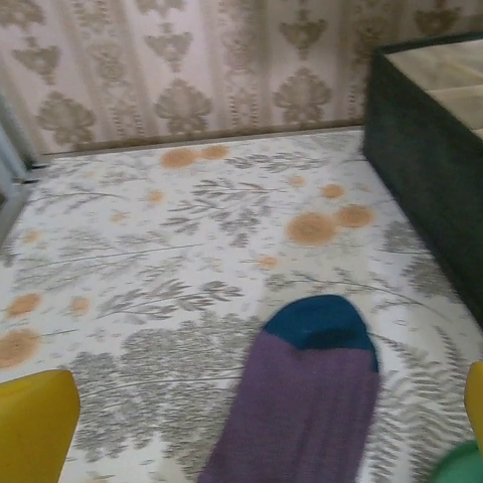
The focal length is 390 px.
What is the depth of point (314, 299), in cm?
24.4
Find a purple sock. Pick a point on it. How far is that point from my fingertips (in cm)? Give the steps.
Where the fingertips would meet: at (268, 385), depth ≈ 9.4 cm
Purple sock: at (303, 403), depth ≈ 22.2 cm
Ahead = object depth − fingertip depth = 22.2 − 9.4 = 12.8 cm
Right of the fingertips ≈ 2.2 cm
Down from the fingertips ≈ 5.7 cm
Distance = √(ahead² + right² + down²) = √(12.8² + 2.2² + 5.7²) = 14.2 cm
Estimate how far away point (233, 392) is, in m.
0.24
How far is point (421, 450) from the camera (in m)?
0.21
